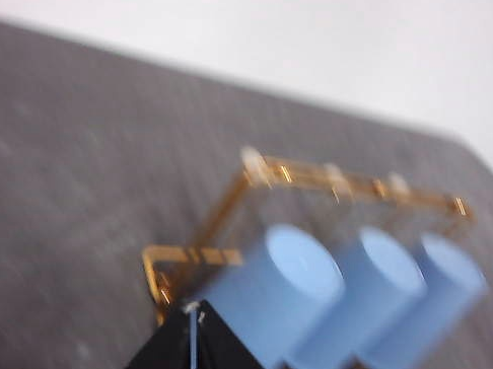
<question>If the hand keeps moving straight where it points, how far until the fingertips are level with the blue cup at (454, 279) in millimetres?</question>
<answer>209</answer>
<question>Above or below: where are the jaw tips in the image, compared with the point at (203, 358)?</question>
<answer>Above</answer>
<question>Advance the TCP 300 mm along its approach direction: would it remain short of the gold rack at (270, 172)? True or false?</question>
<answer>False</answer>
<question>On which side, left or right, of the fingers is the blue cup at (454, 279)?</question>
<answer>right</answer>
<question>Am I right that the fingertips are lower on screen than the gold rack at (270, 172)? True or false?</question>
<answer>True</answer>
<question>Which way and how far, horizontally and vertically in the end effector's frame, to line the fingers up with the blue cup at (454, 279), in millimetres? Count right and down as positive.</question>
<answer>(+200, +106)</answer>
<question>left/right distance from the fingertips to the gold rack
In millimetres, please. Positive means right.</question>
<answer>+51</answer>
